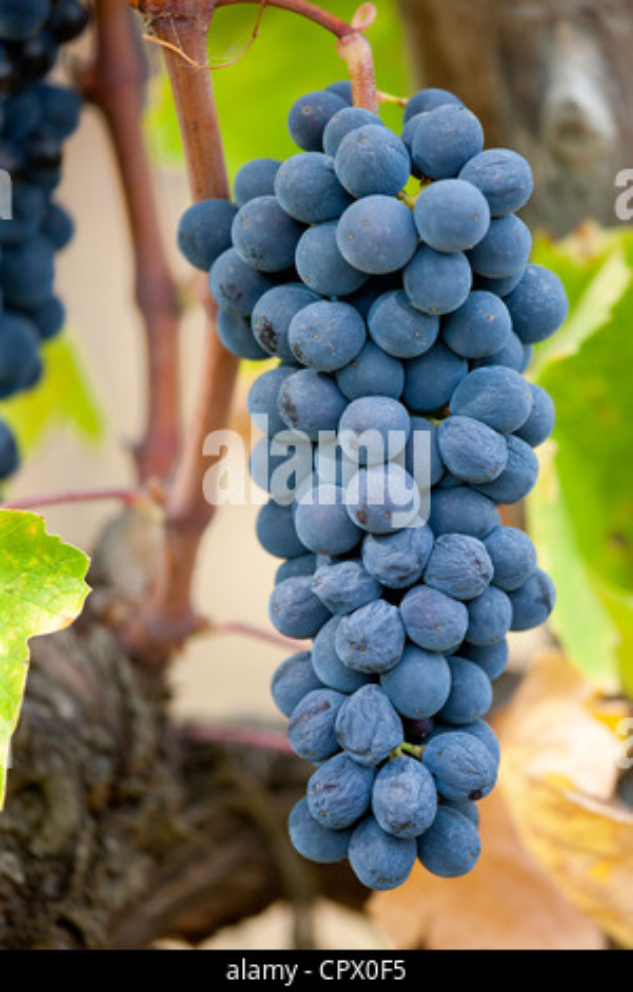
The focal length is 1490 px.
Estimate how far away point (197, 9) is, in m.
0.327
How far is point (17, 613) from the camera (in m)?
0.329
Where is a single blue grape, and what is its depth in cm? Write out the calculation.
Position in the image: (376, 235)
Edge pixels: (336, 233), (416, 239)
Size in pixels = sqrt((416 - 336)^2 + (239 - 233)^2) = 80 px
Real size: about 1.6 cm
Depth = focal length * real size / size in pixels = 1490 * 1.6 / 80 = 29.8 cm
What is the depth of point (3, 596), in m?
0.331
